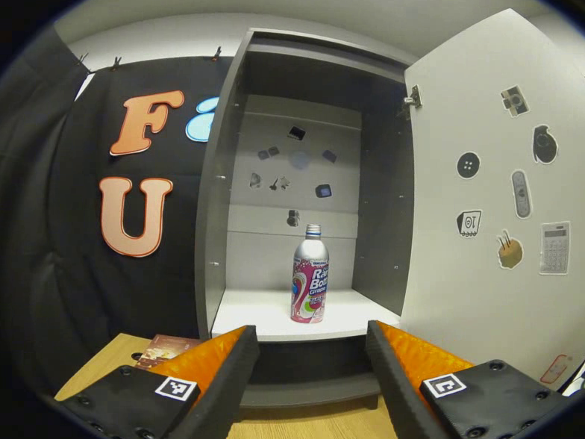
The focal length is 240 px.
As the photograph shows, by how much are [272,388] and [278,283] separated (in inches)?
12.16

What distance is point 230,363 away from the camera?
0.325 feet

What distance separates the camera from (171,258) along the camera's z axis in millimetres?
702

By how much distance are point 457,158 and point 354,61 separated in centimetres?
32.9

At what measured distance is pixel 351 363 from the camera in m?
0.476

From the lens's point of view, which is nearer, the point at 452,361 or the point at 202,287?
the point at 452,361

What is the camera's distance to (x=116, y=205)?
0.669 m

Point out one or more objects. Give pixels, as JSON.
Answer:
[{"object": "grey cabinet", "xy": [221, 193]}]

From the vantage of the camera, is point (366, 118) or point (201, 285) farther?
point (366, 118)

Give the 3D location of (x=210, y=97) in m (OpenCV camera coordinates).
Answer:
(-0.321, -0.526, 0.765)

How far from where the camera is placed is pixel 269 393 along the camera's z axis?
0.366 m

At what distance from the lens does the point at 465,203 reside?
0.268 m

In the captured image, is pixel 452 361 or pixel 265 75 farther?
pixel 265 75

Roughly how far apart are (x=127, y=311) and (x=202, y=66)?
45.03 inches

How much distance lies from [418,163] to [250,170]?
0.406 metres

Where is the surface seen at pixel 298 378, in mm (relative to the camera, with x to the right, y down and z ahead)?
(7, 404, 426)

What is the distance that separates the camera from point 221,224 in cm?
47.0

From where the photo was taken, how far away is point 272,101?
0.617m
